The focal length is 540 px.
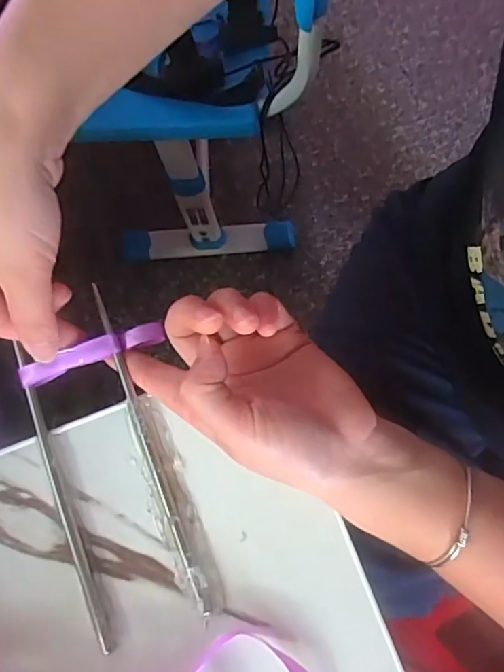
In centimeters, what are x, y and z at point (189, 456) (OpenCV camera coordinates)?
(-3.1, 6.5, 28.7)

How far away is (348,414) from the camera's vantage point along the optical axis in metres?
0.250

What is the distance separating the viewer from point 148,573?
0.272m

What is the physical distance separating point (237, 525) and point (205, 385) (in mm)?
86

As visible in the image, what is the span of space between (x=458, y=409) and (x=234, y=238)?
28.66 inches

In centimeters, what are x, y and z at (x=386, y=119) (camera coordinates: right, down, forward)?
(29.4, -45.6, 113.8)

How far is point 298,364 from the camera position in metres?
0.271

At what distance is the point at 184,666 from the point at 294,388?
0.143 meters

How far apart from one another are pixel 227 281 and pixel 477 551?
34.02 inches

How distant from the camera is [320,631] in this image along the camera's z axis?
260 mm

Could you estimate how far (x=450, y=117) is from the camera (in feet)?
3.698

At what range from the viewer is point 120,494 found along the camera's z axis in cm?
28.5

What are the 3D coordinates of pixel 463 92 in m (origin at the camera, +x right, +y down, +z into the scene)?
(0.464, -0.523, 1.139)

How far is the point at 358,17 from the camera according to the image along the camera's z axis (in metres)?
1.216

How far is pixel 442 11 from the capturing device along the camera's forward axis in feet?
3.873

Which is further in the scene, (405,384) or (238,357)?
(405,384)

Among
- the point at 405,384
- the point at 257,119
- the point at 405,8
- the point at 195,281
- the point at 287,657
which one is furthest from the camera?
the point at 405,8

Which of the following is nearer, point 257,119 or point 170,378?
point 170,378

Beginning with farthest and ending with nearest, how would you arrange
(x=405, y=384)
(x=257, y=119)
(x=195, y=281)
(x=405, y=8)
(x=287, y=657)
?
(x=405, y=8)
(x=195, y=281)
(x=257, y=119)
(x=405, y=384)
(x=287, y=657)

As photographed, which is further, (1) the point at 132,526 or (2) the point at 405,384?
(2) the point at 405,384

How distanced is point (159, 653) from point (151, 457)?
9.4 centimetres

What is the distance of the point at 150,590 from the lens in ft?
0.893

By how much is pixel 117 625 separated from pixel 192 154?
0.691 meters
